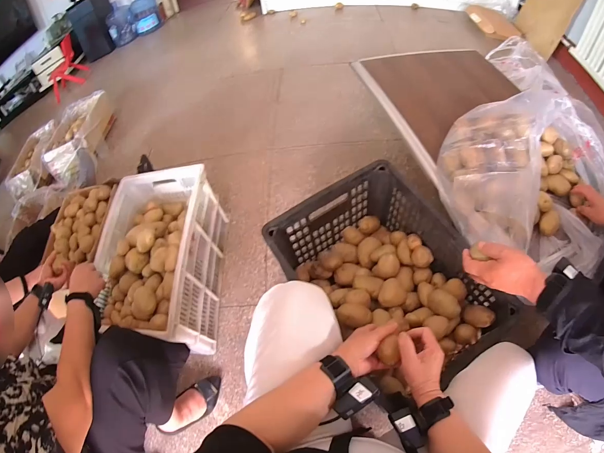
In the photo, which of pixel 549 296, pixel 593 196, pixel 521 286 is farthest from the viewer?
pixel 593 196

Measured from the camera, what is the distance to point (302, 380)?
0.393 metres

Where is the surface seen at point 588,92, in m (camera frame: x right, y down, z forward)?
(1.763, -0.953, 1.292)

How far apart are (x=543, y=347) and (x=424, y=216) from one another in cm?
39.8

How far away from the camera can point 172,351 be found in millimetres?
564

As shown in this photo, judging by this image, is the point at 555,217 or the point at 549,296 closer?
the point at 549,296

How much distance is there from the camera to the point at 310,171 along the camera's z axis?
1.145m

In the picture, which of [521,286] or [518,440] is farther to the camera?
[518,440]

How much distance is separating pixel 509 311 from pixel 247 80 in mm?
1562

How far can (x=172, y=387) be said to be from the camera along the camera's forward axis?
55.9 cm

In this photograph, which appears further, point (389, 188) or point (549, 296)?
point (389, 188)

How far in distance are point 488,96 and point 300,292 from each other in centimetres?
87.8

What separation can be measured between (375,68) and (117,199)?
3.082 feet

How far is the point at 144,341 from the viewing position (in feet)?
1.542

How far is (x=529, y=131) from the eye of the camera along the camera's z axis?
575 mm

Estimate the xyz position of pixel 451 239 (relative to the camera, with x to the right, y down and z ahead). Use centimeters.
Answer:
(31.5, 2.6, 62.1)

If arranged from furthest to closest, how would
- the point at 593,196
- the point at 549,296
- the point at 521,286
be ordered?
the point at 593,196
the point at 521,286
the point at 549,296

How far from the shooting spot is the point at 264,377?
0.438 m

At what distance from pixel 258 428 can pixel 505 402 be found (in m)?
0.372

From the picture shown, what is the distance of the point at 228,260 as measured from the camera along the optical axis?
3.288 feet

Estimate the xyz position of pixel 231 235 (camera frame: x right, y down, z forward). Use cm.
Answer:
(-23.4, 2.6, 103.9)

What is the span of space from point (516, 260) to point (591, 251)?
1.298ft

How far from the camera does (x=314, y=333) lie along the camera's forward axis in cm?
47.2
